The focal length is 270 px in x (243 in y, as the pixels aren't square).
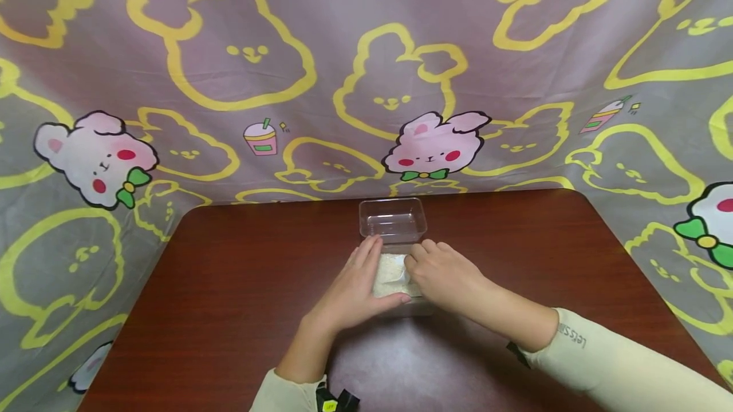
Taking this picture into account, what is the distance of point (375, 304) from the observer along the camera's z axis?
376 mm

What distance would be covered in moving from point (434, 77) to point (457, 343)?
18.74 inches

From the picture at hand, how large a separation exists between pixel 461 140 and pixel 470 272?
0.28 m

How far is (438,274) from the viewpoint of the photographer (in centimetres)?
34.6

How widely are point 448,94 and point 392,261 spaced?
0.31 m

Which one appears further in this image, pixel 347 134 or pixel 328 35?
pixel 347 134

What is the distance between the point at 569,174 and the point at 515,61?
1.362 feet

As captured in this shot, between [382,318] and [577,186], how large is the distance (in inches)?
22.57

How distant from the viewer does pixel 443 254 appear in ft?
1.22

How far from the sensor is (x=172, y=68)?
0.36 m

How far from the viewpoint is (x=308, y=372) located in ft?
1.14

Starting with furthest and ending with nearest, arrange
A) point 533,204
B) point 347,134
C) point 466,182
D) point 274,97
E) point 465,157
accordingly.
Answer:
point 533,204 → point 466,182 → point 465,157 → point 347,134 → point 274,97

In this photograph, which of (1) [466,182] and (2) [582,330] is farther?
(1) [466,182]

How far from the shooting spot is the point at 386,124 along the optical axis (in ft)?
1.43

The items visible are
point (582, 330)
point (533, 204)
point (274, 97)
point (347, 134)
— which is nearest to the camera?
point (582, 330)

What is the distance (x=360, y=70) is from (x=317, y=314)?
1.219 ft

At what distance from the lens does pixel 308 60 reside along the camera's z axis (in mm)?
350

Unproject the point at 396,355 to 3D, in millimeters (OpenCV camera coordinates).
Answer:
(49, 279, 452)

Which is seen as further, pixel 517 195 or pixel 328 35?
pixel 517 195

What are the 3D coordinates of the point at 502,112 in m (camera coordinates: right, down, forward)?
(0.223, -0.170, 0.443)

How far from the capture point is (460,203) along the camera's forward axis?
2.389ft

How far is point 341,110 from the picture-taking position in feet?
1.37

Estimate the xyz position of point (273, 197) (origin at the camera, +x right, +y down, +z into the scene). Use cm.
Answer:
(-23.6, -2.4, 68.2)
